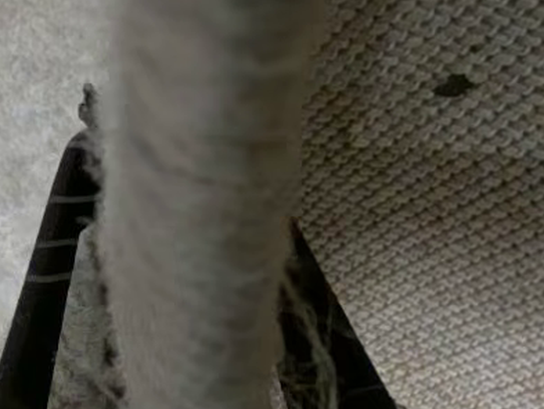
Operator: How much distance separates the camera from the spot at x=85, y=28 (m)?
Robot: Looks like 0.285 metres.
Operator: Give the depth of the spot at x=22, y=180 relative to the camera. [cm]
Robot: Roughly 32.8 centimetres.
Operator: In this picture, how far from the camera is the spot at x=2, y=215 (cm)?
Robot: Looks like 34.1 centimetres.
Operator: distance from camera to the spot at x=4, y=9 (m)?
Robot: About 0.277 metres.
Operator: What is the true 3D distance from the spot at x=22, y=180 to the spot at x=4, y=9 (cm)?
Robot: Close to 7.4 centimetres.
